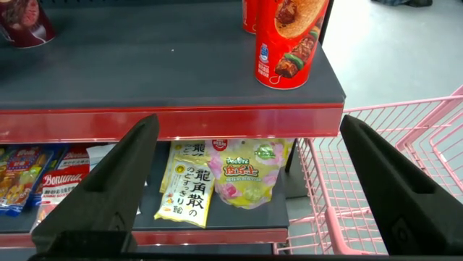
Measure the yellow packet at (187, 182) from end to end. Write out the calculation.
Physical span ≈ 18.2 cm
Opposite edges: (179, 221), (193, 156)
Span in pixels = √((193 - 179)² + (221 - 156)²) = 66 px
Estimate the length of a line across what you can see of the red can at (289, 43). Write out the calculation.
Physical span ≈ 6.4 cm
Opposite edges: (256, 42), (316, 45)
Span in pixels = √((316 - 256)² + (45 - 42)²) = 60 px
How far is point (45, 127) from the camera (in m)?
0.278
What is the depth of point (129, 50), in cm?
34.6
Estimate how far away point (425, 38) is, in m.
1.957
